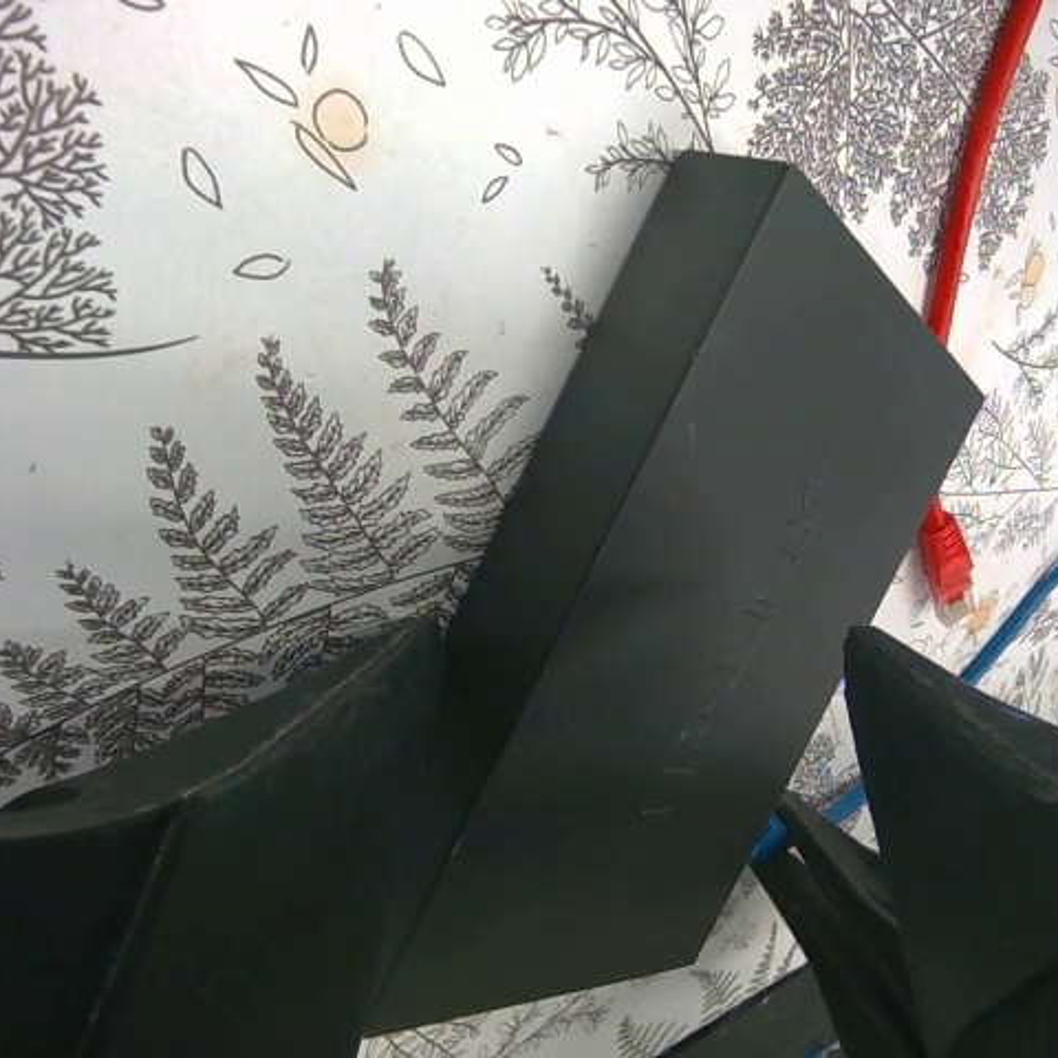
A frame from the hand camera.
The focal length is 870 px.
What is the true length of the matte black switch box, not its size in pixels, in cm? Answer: About 15.7 cm.
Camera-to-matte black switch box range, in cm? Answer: It's 15.2 cm away.
